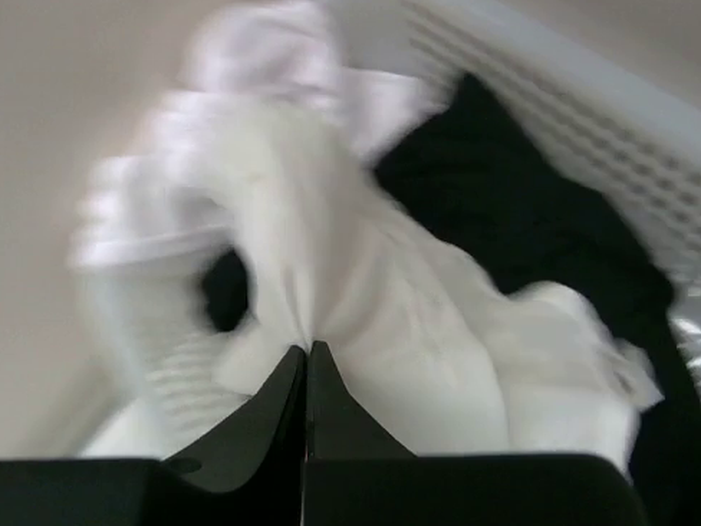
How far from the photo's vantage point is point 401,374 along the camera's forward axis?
160mm

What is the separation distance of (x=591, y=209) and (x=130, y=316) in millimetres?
264

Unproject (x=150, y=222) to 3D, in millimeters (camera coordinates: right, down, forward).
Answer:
(-122, -25, 339)

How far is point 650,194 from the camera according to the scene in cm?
25.4

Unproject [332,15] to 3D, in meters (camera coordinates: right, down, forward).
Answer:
(-0.010, -0.140, 0.322)

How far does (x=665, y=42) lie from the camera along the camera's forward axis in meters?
0.268

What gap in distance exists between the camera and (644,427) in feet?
0.854

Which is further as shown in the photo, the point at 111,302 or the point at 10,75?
the point at 111,302

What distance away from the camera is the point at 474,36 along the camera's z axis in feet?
0.917

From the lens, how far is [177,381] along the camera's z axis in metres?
0.310

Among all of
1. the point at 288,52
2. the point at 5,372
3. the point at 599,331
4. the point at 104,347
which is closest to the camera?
the point at 599,331

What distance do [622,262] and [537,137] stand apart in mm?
76

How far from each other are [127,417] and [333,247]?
362mm

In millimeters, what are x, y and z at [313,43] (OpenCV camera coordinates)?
(-21, -121, 316)

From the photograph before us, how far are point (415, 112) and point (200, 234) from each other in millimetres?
150

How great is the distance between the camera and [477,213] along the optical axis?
30.4 centimetres

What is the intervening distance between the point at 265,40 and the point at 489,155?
13.6 centimetres

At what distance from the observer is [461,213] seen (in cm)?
30.8

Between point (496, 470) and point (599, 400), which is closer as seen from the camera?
point (496, 470)

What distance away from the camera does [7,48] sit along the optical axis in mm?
258

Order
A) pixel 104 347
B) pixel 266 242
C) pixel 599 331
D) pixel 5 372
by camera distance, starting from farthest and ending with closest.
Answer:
1. pixel 104 347
2. pixel 5 372
3. pixel 599 331
4. pixel 266 242

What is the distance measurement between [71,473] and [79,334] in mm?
415

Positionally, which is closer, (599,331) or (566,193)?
(599,331)
